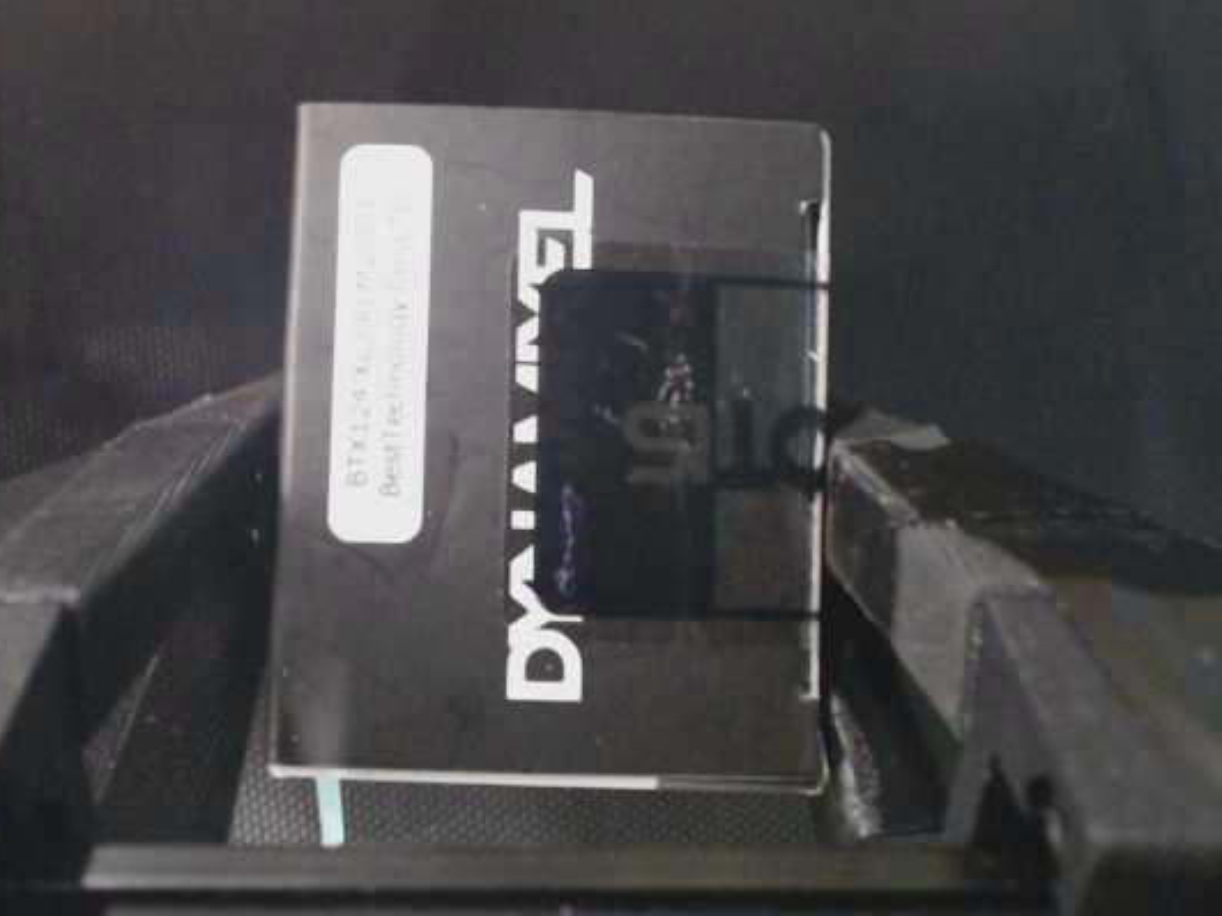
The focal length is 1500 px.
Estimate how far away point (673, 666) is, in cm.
13.0
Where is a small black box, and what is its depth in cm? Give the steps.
Location: (560, 316)
Opposite edges: (546, 784), (565, 114)
Span in the image = √((565 − 546)² + (784 − 114)²) = 670 px
Physical span ≈ 6.0 cm
Depth = focal length × physical span ÷ span in the image = 1500 × 6.0 ÷ 670 = 13.4 cm
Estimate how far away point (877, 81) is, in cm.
19.0
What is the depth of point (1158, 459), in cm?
18.5
